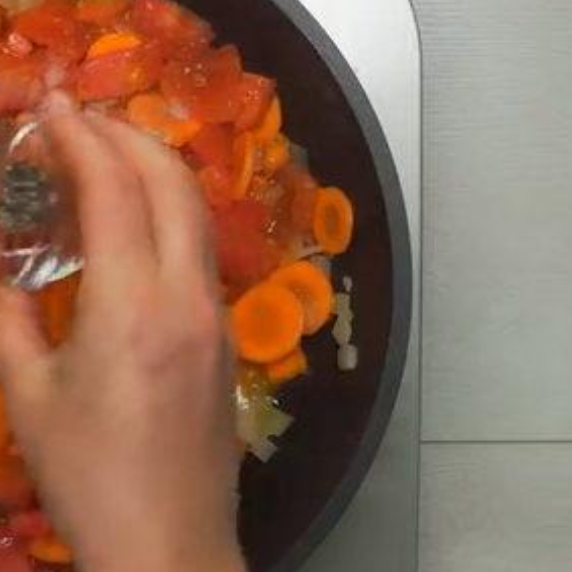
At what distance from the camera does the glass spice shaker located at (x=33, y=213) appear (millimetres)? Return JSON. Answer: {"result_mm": 631}
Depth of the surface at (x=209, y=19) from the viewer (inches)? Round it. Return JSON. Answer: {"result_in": 27}
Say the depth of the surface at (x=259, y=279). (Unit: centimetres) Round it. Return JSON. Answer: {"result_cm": 67}
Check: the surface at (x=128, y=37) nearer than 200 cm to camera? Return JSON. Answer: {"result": true}
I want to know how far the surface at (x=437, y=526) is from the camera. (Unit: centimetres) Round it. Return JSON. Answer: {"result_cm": 73}
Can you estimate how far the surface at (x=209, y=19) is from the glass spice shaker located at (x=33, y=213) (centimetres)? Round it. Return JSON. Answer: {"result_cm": 10}
